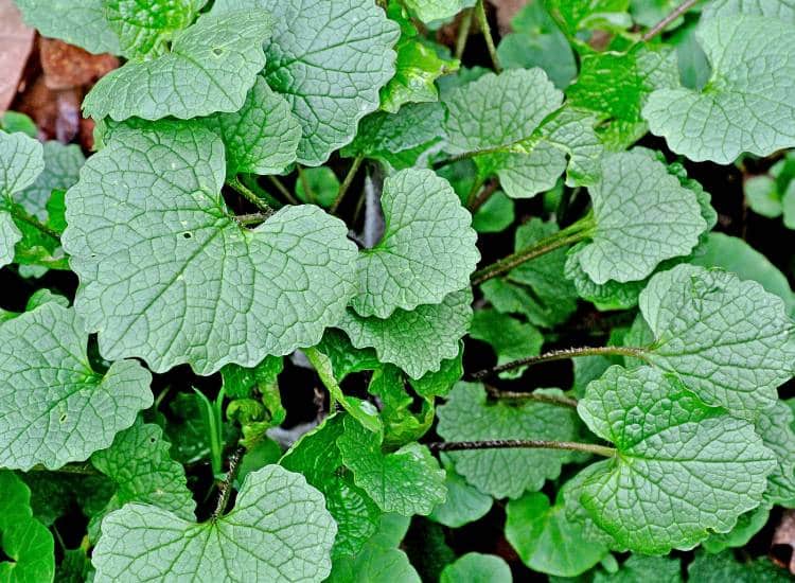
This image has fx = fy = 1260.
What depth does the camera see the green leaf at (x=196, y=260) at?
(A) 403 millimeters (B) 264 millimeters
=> B
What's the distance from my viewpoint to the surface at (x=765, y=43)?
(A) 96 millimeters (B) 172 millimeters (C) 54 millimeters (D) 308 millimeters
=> D
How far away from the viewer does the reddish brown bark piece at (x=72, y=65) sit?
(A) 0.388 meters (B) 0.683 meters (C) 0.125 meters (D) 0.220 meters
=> A
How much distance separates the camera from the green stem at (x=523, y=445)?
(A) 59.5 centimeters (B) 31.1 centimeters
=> B
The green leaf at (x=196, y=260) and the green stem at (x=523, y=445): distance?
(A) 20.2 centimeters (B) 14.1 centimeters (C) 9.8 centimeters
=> C
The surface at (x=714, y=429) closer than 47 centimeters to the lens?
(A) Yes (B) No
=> A
